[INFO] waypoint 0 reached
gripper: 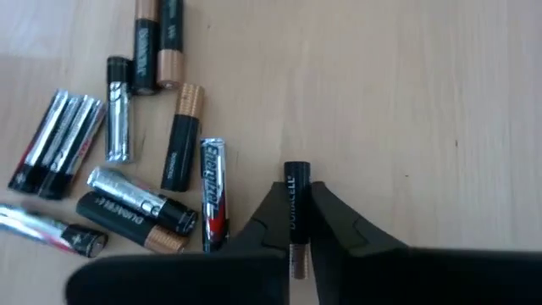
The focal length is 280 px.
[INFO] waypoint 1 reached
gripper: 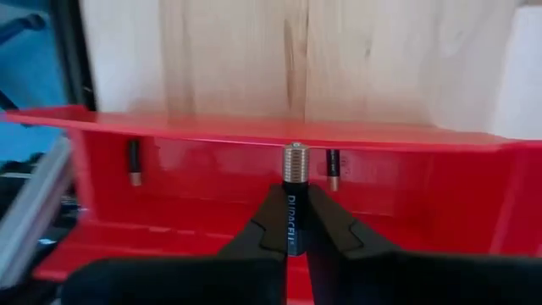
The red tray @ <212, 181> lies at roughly 25.1 cm from the camera.
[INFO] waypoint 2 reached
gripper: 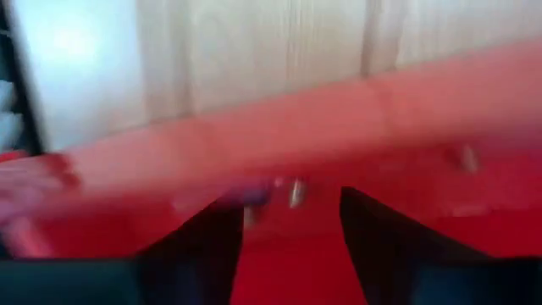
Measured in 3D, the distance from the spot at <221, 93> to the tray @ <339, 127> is 6.1 cm.
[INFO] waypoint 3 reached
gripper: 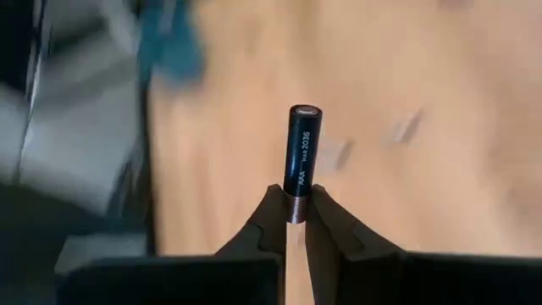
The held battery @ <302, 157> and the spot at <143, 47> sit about 59.2 cm from each other.
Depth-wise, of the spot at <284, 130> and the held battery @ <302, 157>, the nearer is the held battery @ <302, 157>.
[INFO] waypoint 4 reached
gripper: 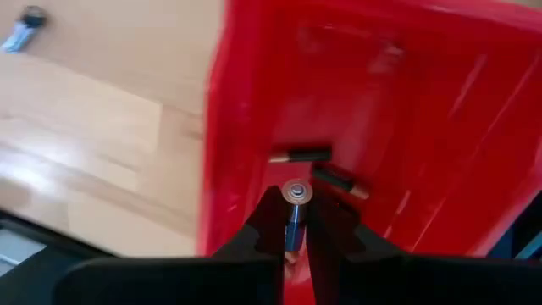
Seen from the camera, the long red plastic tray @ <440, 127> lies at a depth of 16.8 cm.
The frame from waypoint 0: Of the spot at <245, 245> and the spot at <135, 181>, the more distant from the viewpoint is the spot at <135, 181>.
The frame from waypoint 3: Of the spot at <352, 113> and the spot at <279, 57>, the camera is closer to the spot at <352, 113>.
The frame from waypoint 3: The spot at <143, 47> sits 56.7 cm from the camera.
